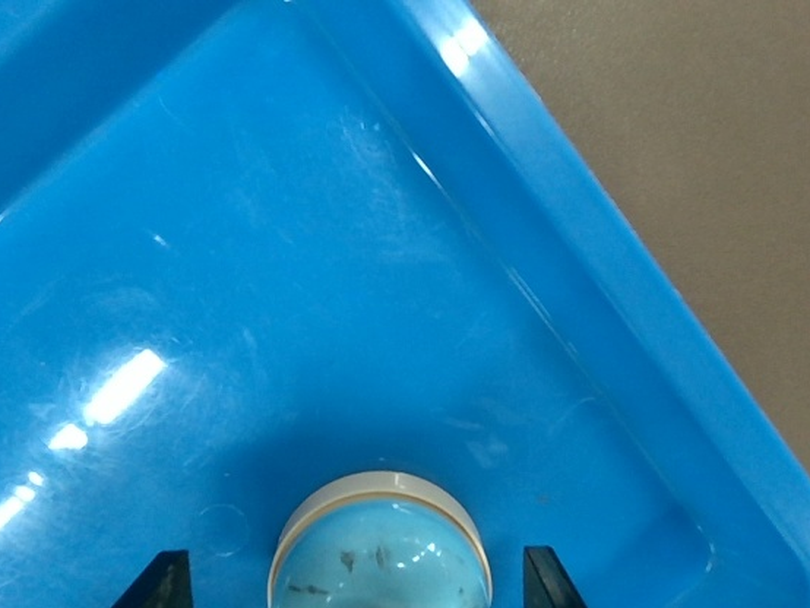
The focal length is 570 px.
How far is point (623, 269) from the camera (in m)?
0.13
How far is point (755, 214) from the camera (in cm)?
16.4
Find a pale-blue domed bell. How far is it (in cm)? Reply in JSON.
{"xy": [379, 589], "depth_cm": 13.6}
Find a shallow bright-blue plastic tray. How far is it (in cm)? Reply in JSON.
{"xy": [625, 307], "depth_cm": 13.4}
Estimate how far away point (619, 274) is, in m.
0.13
